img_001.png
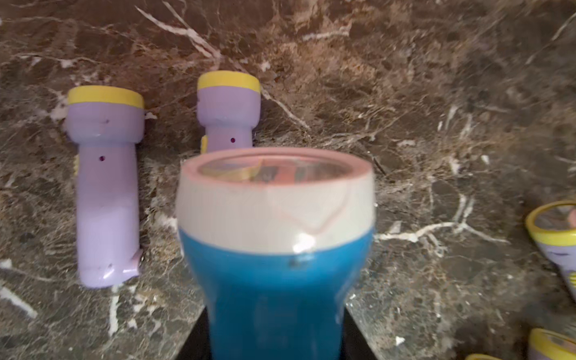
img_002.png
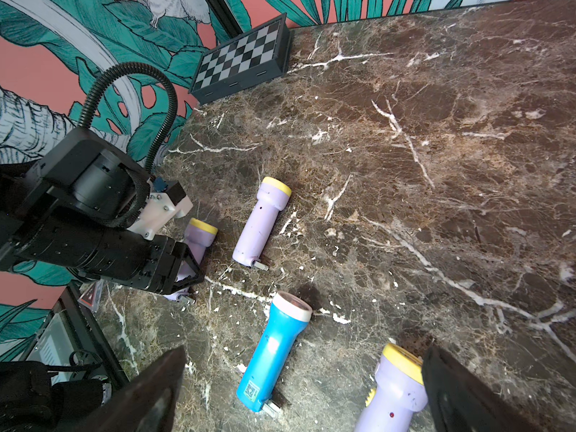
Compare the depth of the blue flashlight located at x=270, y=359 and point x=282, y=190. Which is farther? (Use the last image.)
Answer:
Point x=282, y=190.
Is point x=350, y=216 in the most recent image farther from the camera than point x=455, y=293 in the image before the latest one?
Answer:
Yes.
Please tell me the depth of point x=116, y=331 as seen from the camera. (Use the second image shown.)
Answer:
45.2 cm.
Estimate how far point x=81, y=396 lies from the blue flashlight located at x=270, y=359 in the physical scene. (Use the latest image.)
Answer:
31.5 cm.
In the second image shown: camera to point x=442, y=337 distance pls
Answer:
22.1 cm.
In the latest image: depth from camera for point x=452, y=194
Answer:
26.4 cm.
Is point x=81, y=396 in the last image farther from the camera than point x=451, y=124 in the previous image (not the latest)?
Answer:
Yes.
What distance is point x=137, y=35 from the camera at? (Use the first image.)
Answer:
20.9 cm.
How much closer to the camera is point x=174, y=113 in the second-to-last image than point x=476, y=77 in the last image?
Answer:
9.1 cm.
